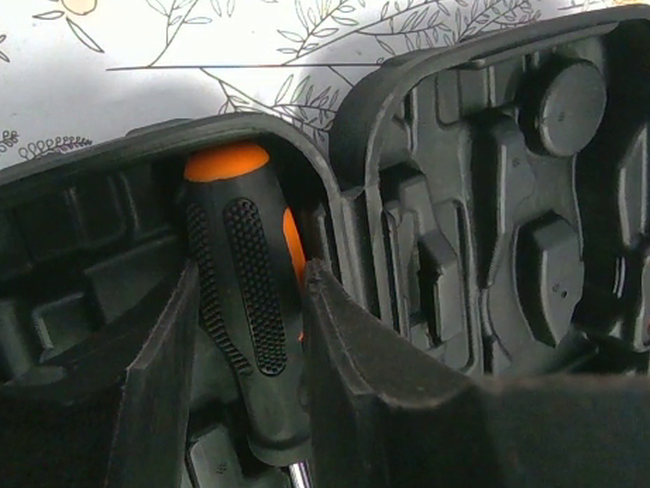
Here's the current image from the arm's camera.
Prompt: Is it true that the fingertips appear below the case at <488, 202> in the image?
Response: Yes.

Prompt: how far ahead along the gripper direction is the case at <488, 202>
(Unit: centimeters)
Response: Around 5 cm forward.

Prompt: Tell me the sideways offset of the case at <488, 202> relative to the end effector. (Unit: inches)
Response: 3 in right, roughly.

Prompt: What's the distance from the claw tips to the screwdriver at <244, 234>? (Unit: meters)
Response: 0.02 m in a straight line.

